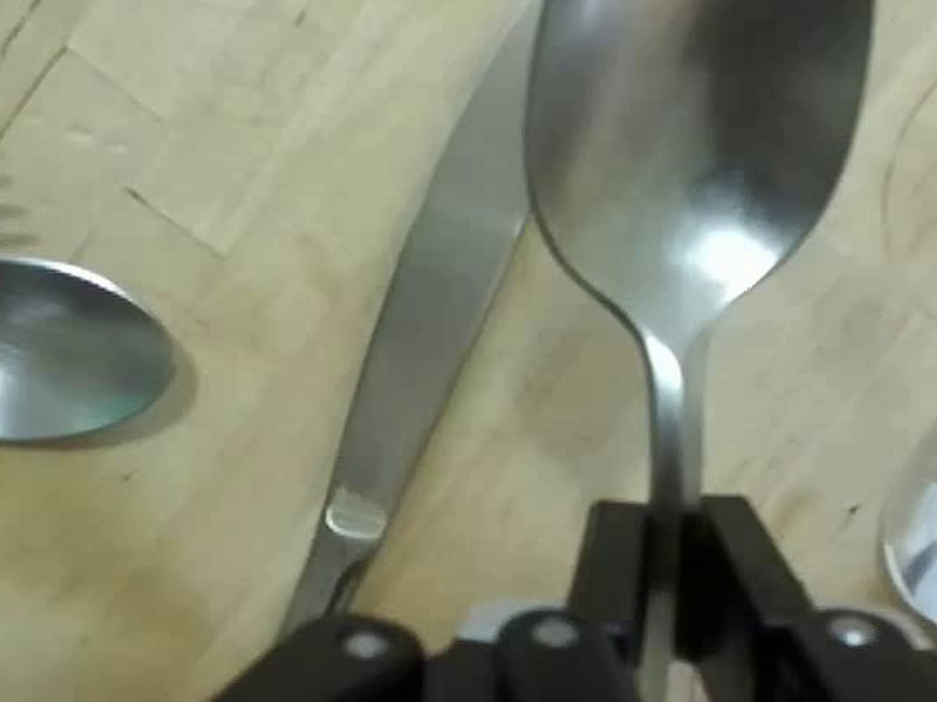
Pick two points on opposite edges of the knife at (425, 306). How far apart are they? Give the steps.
Real span ~ 2.1 cm
Edges: (387, 291), (478, 329)
Span in the image = sqrt((478 - 387)**2 + (329 - 291)**2) = 99 px
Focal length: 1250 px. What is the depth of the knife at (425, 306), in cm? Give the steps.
Distance from the camera = focal length * real span / span in the image = 1250 * 2.1 / 99 = 26.5 cm
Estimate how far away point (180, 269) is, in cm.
24.8
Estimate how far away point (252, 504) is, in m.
0.27
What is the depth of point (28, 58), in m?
0.23
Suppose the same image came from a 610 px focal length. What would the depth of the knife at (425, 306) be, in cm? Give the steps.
Distance from the camera = focal length * real span / span in the image = 610 * 2.1 / 99 = 12.9 cm
